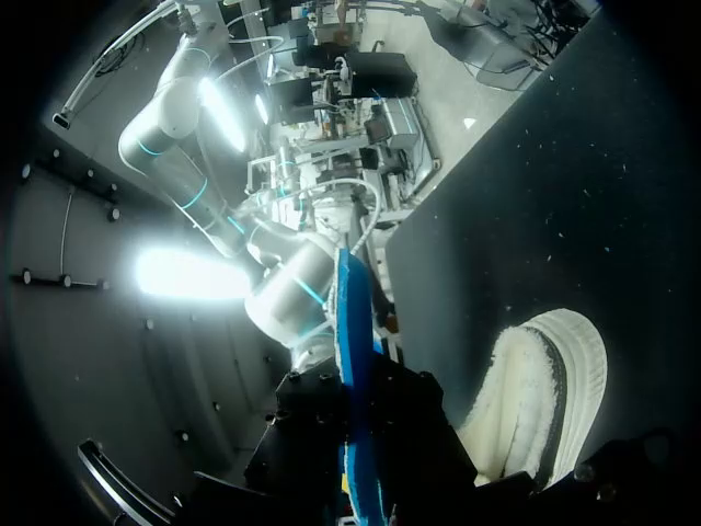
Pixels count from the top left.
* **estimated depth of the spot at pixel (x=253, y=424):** 3.49 m
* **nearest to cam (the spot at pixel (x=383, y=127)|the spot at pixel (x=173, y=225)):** the spot at pixel (x=383, y=127)
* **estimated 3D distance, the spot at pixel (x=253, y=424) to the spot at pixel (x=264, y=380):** 1.18 m
